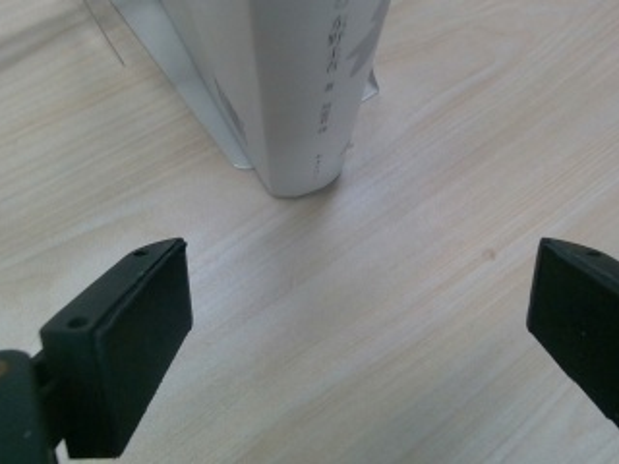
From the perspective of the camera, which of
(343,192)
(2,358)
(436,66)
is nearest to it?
(2,358)

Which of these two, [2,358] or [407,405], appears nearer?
[2,358]

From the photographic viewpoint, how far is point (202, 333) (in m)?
0.179

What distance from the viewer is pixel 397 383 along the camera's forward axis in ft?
0.582

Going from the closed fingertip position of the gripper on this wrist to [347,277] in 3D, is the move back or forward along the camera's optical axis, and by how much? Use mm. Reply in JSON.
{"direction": "forward", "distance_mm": 76}

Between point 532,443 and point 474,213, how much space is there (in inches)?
4.05

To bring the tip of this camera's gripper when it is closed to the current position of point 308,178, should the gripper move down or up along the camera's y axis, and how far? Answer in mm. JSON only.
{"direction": "up", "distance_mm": 30}

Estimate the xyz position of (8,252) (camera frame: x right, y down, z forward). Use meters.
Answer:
(-0.131, 0.009, 0.185)

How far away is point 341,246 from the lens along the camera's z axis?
19.3 centimetres

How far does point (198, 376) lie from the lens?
0.174 m

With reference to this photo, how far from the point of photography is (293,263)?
19.0cm

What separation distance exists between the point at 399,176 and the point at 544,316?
4.88 inches

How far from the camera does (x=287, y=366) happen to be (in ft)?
0.581

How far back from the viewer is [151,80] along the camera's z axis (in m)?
0.213

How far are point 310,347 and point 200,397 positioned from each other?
0.049 metres

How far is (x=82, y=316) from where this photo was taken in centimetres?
6.6

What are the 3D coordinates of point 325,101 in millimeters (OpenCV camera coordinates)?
(5, -40, 130)

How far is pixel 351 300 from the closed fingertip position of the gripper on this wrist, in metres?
0.077

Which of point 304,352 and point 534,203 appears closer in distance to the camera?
point 304,352

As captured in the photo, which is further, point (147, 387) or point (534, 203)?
point (534, 203)

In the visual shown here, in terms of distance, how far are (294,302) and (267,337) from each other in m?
0.019

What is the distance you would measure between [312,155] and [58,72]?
14.5 centimetres

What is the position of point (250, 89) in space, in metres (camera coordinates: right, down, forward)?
(-0.018, -0.044, 0.130)

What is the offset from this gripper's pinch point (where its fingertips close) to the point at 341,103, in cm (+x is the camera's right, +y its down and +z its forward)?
(-0.1, -4.9, 2.2)

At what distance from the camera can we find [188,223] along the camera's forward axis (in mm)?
193

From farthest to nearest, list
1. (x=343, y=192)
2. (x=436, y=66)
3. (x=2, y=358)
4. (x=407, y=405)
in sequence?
(x=436, y=66), (x=343, y=192), (x=407, y=405), (x=2, y=358)

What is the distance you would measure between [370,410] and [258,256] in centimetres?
8.2
